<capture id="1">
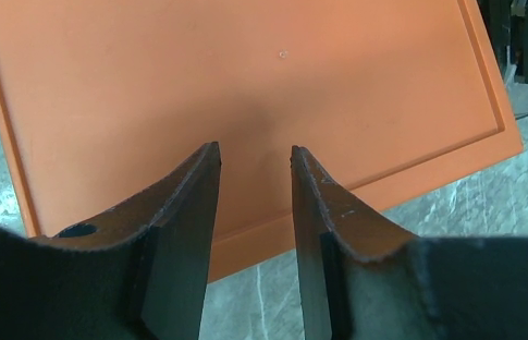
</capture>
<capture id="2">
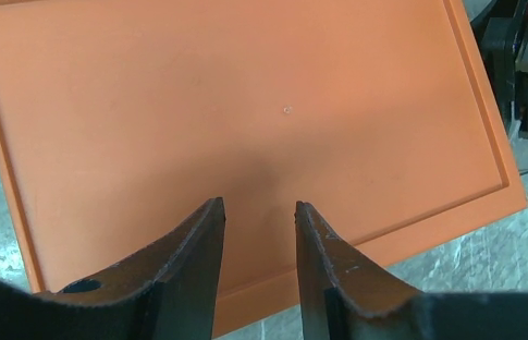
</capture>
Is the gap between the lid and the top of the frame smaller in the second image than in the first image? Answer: no
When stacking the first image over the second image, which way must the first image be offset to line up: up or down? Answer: down
